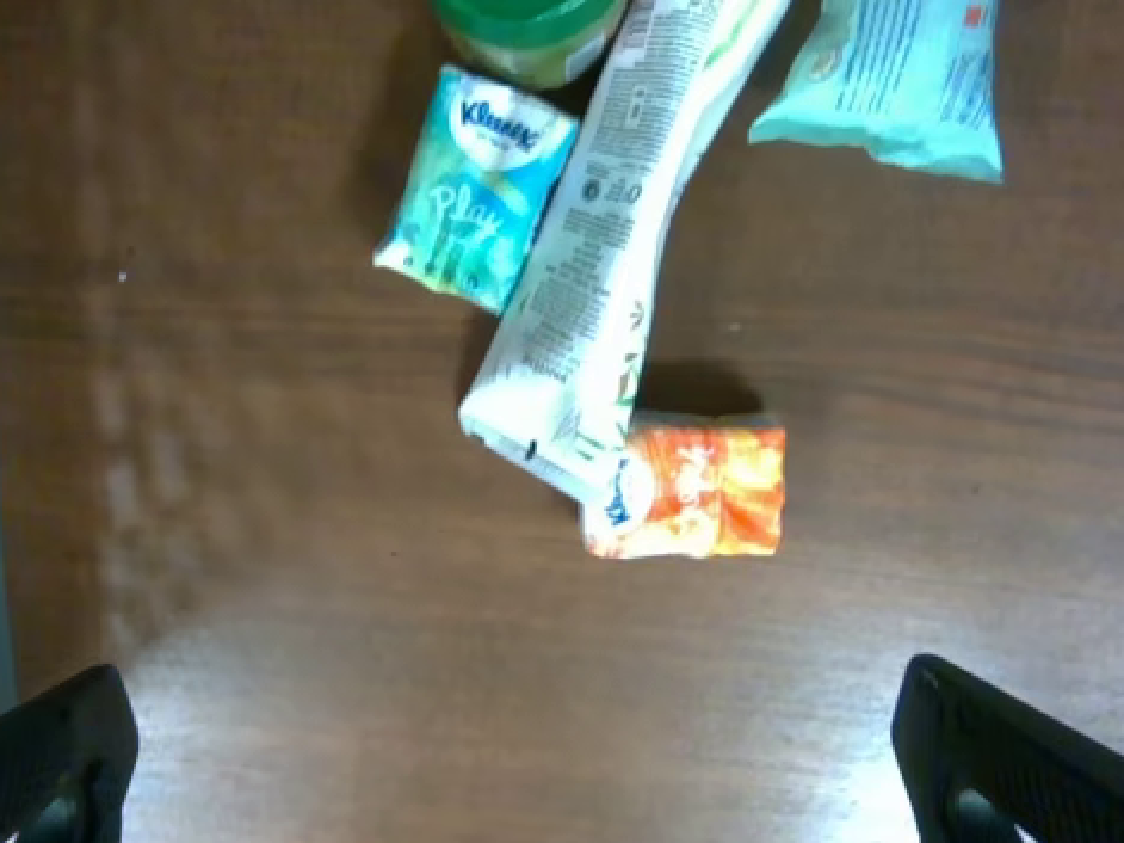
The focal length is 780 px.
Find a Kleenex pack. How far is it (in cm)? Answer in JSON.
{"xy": [478, 185], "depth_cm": 26.7}
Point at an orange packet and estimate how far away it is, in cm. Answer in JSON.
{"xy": [693, 488], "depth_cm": 29.0}
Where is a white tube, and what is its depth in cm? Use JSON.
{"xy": [604, 263], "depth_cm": 25.7}
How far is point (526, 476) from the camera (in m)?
0.32
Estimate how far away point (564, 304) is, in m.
0.27
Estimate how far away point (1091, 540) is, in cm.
30.8
